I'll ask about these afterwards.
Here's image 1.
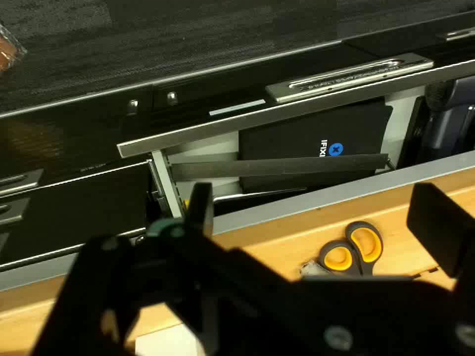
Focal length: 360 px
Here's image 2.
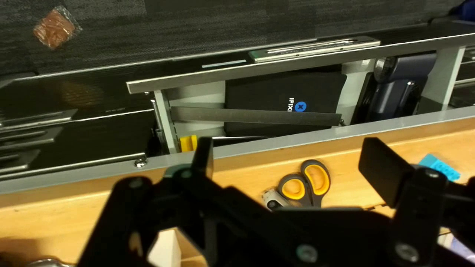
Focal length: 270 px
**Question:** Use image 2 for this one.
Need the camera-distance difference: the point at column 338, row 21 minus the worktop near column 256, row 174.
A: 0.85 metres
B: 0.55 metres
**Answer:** A

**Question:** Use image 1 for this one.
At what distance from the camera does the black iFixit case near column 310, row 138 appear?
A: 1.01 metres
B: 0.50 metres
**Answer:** B

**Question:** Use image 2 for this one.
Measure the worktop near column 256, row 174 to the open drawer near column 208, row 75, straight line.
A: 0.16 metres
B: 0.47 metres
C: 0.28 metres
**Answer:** A

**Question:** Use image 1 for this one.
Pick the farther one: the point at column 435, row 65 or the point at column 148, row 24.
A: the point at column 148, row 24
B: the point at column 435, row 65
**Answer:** A

